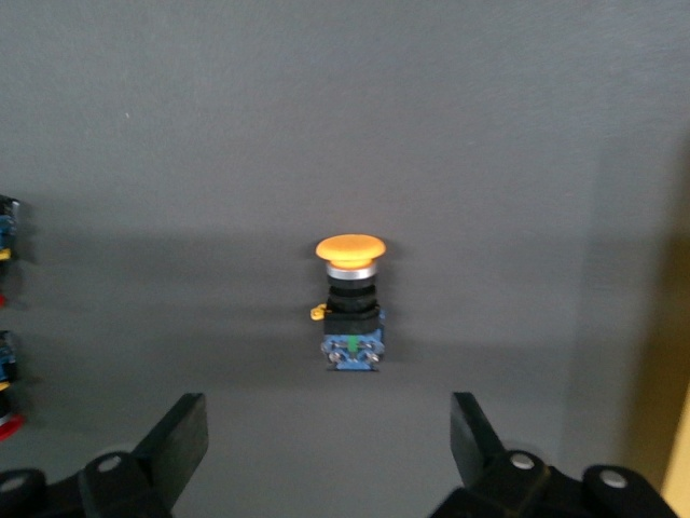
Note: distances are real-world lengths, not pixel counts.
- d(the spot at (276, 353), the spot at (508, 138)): 20 centimetres
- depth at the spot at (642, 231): 24 centimetres
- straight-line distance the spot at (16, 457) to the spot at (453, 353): 35 centimetres
